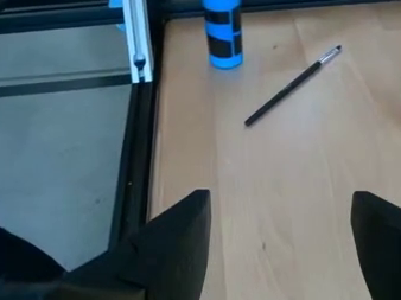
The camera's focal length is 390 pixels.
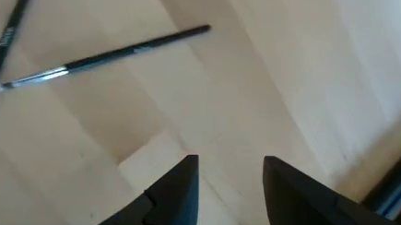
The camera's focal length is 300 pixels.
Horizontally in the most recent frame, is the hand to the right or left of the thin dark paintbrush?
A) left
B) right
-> B)
